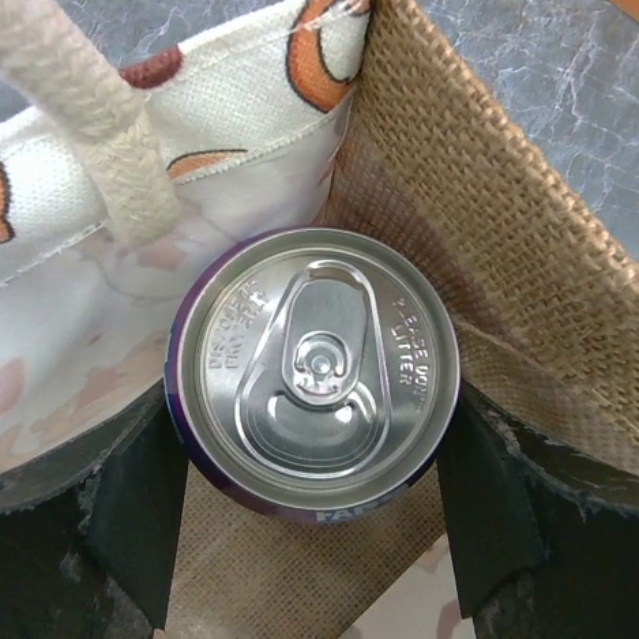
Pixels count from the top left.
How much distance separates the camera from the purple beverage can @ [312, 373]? approx. 10.2 cm
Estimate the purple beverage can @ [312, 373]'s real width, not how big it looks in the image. approx. 5.7 cm
